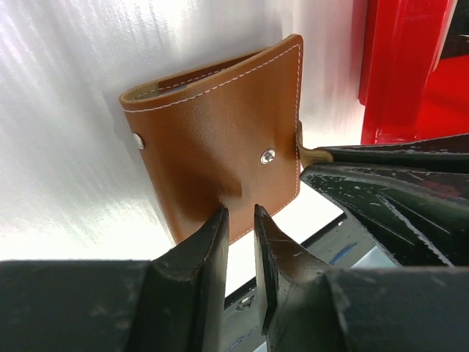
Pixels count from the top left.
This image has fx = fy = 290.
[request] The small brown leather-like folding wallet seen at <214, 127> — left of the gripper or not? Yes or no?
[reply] Yes.
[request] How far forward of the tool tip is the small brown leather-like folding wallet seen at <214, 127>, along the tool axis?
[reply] 0.8 cm.
